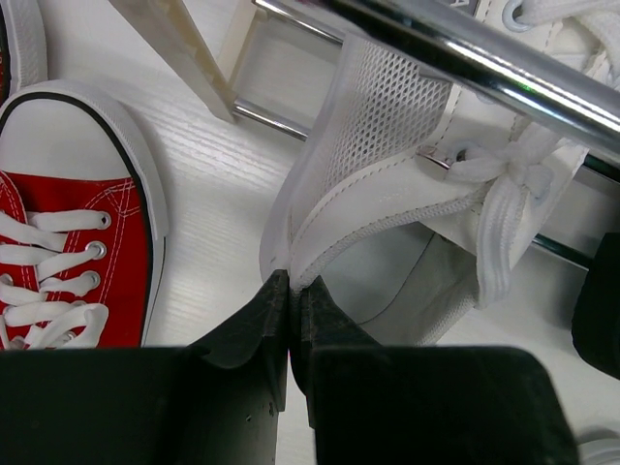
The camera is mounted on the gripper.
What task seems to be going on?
Putting shoes on or taking them off a rack

Please tell me the depth of the white shoe at column 387, row 194 as seen from the camera. In centimeters, please.
11.2

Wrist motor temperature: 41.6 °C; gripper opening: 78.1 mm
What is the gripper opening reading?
78.1 mm

is the point at column 283, row 41 nearer to camera compared to the point at column 489, row 182
Return a boolean.
false

I want to know how far the point at column 452, row 207 is from the camera. In centimeters, please.
10.9

does the point at column 208, row 94 sit closer to the lens than the point at column 154, row 39 does
Return a boolean.
false

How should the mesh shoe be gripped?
Gently but firmly by its edge

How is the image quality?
Fairly sharp, a bit dim

